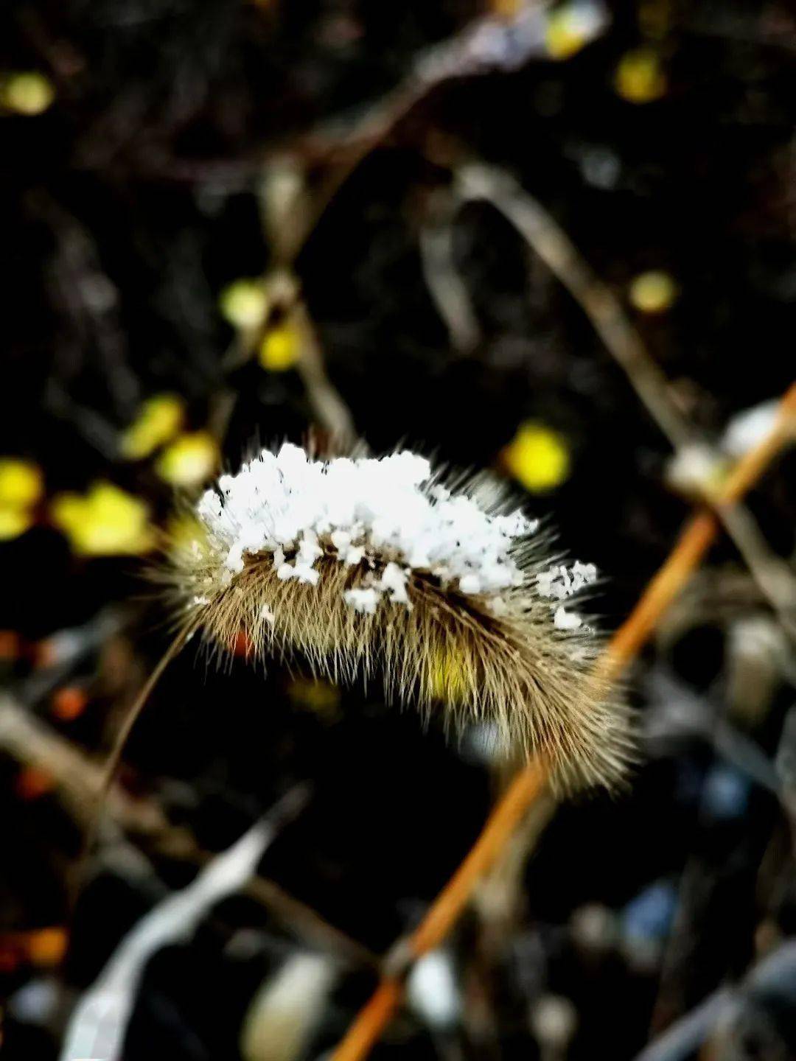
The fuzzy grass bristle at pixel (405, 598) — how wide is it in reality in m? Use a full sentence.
A gripper closing on the fuzzy grass bristle at pixel (405, 598) needs an opening of about 0.019 meters.
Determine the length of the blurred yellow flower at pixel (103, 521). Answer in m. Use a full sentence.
The longest measurement of the blurred yellow flower at pixel (103, 521) is around 0.016 meters.
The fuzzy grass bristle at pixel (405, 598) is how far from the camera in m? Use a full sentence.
The estimated depth of the fuzzy grass bristle at pixel (405, 598) from the camera is 0.111 meters.
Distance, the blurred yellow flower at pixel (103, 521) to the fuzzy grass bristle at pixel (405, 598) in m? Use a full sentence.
The estimated distance from the fuzzy grass bristle at pixel (405, 598) to the blurred yellow flower at pixel (103, 521) is 0.107 meters.
